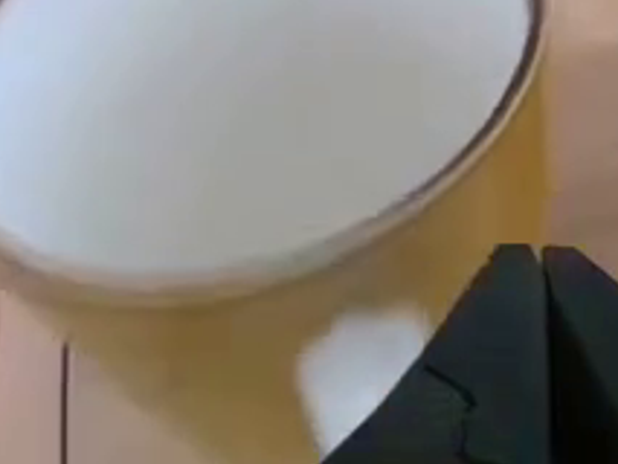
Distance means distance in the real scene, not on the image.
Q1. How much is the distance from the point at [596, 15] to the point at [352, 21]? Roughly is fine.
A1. 174 millimeters

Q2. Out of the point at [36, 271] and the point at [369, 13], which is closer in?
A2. The point at [36, 271]

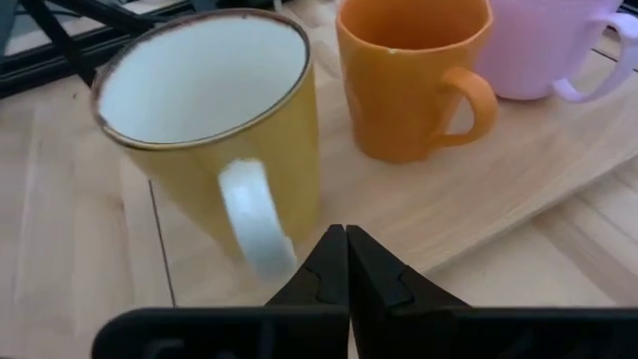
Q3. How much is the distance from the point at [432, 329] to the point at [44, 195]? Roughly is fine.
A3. 411 millimeters

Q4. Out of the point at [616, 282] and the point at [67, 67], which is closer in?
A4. The point at [616, 282]

